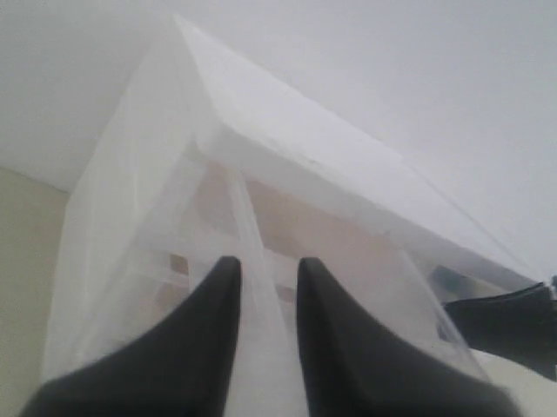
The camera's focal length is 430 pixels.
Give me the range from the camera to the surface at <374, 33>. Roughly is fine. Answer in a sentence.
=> Seen from the camera, the surface at <374, 33> lies at a depth of 45 centimetres.
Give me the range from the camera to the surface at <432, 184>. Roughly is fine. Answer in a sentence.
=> Seen from the camera, the surface at <432, 184> lies at a depth of 54 centimetres.
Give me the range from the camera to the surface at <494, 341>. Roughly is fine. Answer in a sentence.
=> Seen from the camera, the surface at <494, 341> lies at a depth of 27 centimetres.
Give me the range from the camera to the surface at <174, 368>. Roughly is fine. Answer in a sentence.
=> Seen from the camera, the surface at <174, 368> lies at a depth of 6 centimetres.
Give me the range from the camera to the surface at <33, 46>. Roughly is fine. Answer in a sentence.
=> Seen from the camera, the surface at <33, 46> lies at a depth of 40 centimetres.
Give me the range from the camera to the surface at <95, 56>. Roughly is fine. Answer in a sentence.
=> Seen from the camera, the surface at <95, 56> lies at a depth of 42 centimetres.
